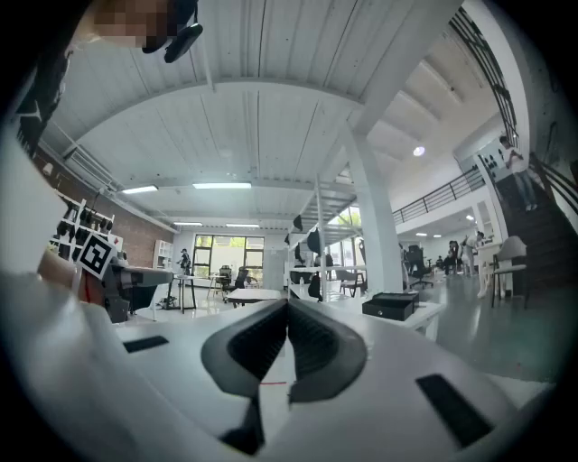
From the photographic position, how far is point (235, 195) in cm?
336.3

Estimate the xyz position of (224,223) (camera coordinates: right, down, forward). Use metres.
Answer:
(-2.477, -0.328, 4.676)

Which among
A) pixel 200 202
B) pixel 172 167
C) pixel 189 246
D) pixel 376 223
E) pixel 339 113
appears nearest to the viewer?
pixel 376 223

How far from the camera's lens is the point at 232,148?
1.97m

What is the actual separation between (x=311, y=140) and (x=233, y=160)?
142.6 cm

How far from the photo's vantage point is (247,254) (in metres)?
4.75

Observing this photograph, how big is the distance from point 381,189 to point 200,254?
5624 millimetres

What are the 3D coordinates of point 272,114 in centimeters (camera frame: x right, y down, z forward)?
(-26.2, -157.5, 146.4)

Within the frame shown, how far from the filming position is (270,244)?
4985 millimetres

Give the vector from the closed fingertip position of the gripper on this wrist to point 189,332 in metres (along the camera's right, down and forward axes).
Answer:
(-0.046, -0.001, -0.056)

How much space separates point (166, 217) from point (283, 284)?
5.00 metres

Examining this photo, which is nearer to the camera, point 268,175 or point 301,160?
point 301,160

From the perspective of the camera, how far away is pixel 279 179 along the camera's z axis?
283.9 centimetres

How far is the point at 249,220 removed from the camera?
464.5 centimetres

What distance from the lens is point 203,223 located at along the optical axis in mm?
4548

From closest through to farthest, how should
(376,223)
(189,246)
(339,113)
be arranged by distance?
(376,223)
(339,113)
(189,246)

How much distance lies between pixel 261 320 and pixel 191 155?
2.98m

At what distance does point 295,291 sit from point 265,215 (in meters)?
2.87

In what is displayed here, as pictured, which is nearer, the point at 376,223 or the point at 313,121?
the point at 376,223

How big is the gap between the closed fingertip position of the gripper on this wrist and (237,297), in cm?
172.2

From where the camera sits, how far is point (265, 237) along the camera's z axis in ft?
16.55

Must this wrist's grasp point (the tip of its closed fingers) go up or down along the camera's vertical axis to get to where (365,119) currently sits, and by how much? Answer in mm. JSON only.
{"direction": "up", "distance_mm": 1422}

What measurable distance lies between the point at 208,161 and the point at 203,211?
2.46m

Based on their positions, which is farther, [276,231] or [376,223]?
[276,231]

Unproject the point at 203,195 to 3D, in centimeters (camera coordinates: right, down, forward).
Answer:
(-238.1, -99.8, 322.5)

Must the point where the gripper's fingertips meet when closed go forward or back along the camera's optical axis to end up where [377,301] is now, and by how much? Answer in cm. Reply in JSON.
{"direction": "forward", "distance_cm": 55.6}

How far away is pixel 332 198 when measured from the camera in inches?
66.25
